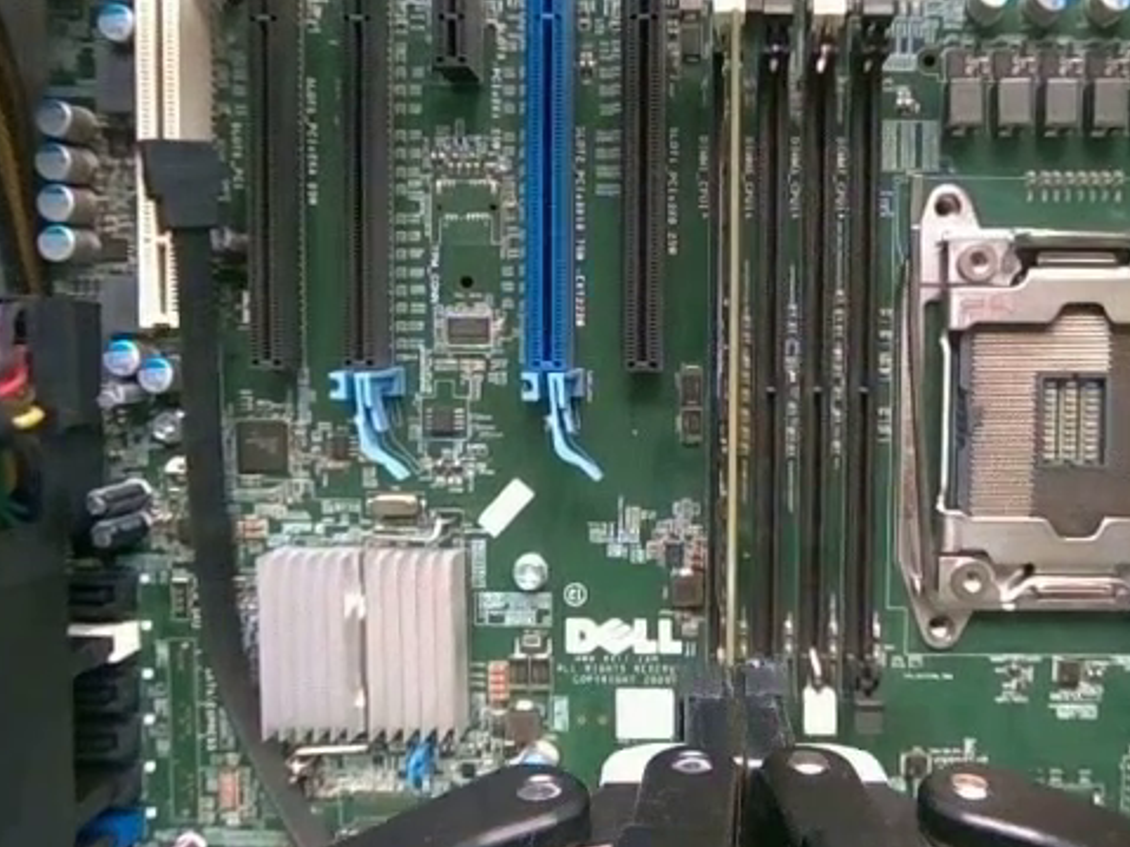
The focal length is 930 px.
Q: If this picture were rotated 90 degrees counterclockwise, which of the silver heatsink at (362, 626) or the CPU socket would be further left?
A: the CPU socket
Q: If some code reports x(the CPU socket) > x(the silver heatsink) for this photo, which way across the image, right or left, does its x-axis run?
A: right
Q: Suppose the planner flips the frame vertically. Which side, left or right, holds the motherboard at (739, 260)?
A: right
Q: To set a cup down right next to the CPU socket, which side of the image should it go on, left or right?
A: right
